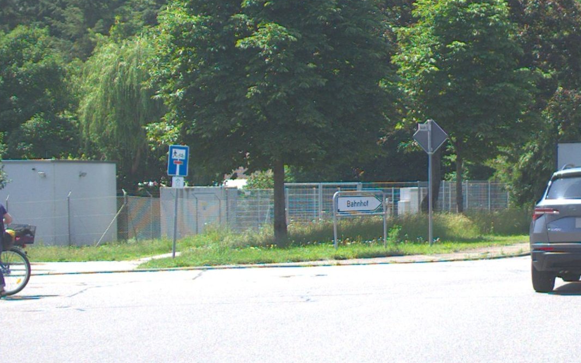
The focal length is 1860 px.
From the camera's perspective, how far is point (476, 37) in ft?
167

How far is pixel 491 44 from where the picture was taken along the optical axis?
50.3 metres

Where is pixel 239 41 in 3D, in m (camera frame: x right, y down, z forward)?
(-1.25, -3.42, 45.77)

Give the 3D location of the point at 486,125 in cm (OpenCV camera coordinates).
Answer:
(527, -149, 4997)

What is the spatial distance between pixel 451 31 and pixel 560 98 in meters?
9.60

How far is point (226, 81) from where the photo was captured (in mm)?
45784

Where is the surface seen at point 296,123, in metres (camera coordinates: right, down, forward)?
(0.14, -1.41, 45.82)

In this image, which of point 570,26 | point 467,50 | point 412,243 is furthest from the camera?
point 570,26

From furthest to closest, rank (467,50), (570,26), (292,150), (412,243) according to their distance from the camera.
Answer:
(570,26), (467,50), (292,150), (412,243)

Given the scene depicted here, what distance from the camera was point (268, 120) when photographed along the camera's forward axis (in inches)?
1808

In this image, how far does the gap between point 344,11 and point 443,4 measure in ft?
24.0

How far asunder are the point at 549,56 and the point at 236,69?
12.6 m

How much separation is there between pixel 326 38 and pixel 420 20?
12537mm

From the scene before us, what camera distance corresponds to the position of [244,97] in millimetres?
46375

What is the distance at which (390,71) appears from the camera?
4723cm

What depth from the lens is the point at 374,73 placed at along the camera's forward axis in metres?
46.9

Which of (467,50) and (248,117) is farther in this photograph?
(467,50)

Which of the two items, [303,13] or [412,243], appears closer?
[412,243]

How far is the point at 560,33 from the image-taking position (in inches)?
2303

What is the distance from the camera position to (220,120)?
46.0m

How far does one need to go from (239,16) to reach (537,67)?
9786 millimetres

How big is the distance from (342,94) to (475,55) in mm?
5339

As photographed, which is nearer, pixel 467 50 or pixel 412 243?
pixel 412 243
